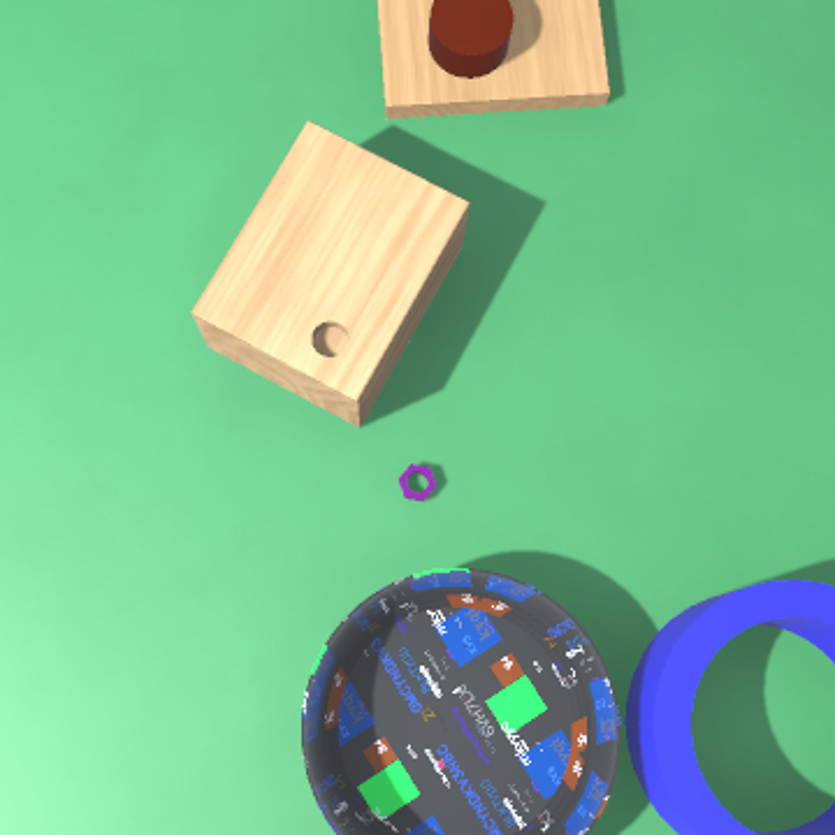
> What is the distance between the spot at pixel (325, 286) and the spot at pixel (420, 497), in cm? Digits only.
9.0
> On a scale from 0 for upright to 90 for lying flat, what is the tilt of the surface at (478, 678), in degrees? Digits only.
90
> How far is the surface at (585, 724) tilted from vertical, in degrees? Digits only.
25
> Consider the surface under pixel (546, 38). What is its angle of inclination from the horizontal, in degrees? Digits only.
0
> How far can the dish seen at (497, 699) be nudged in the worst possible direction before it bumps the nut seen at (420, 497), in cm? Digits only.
3.5
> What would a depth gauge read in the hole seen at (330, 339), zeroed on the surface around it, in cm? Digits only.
0.7
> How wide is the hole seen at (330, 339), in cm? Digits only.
1.4
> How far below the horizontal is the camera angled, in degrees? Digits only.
77
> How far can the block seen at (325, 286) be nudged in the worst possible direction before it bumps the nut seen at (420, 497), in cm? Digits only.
2.5
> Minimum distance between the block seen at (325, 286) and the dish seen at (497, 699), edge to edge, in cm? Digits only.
6.5
